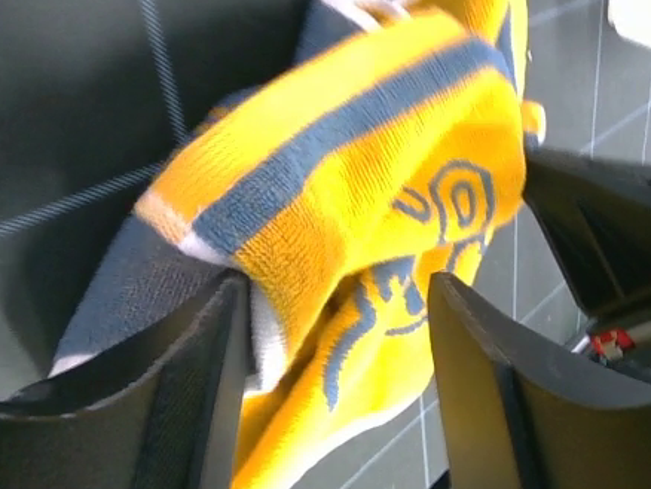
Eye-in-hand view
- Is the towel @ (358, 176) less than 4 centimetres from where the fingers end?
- Yes.
